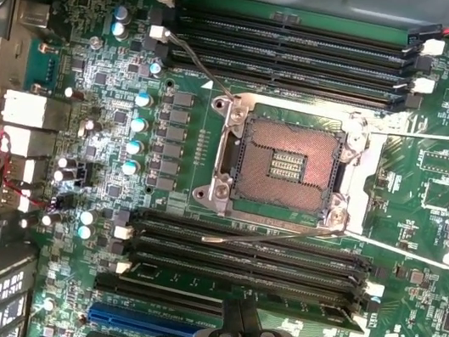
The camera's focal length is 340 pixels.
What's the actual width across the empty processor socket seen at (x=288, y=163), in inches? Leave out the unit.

2.3

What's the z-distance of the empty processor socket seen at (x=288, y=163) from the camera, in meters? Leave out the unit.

0.203

